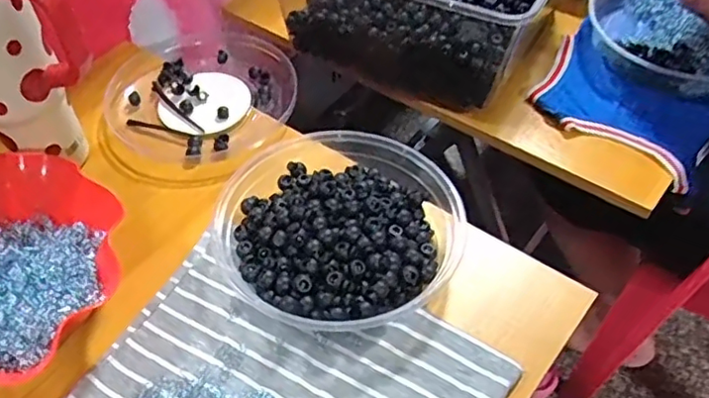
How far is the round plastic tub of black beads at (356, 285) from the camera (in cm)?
50.0
